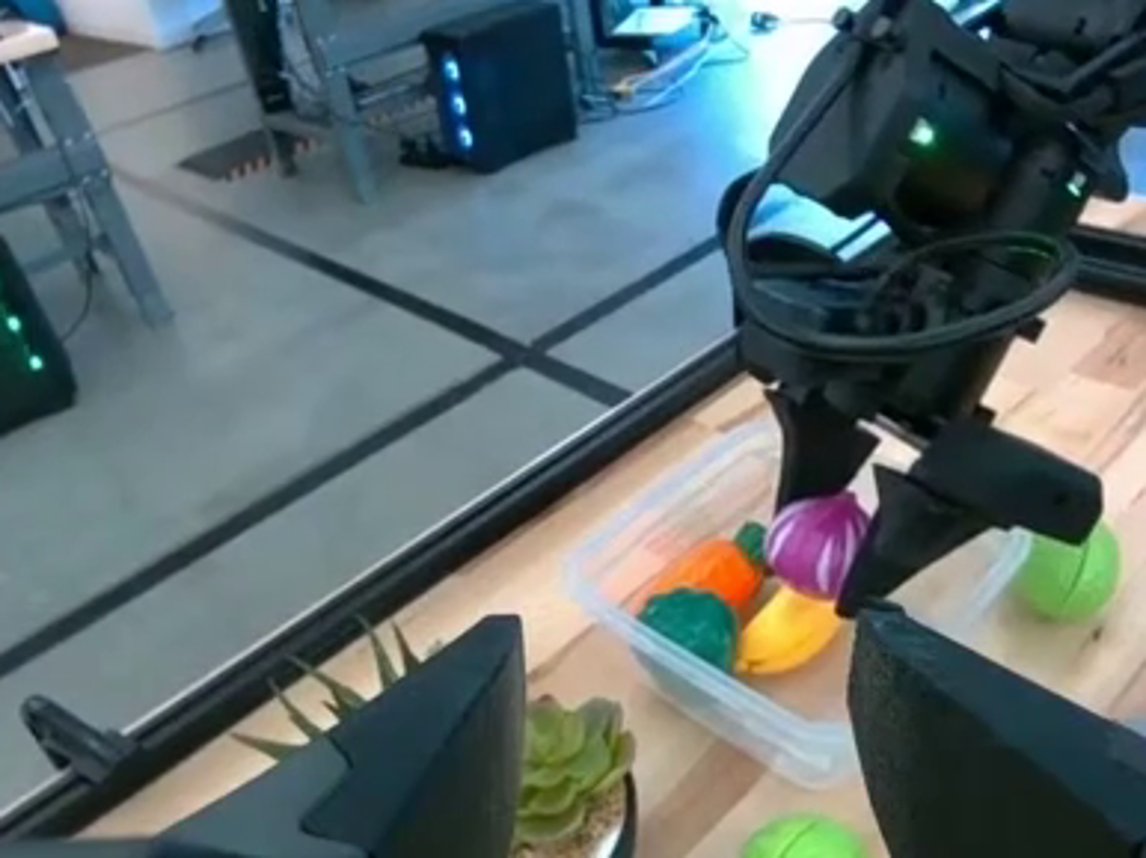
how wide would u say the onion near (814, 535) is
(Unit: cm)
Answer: It measures about 3.7 centimeters.
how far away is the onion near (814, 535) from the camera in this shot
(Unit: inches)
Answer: Close to 16.4 inches.
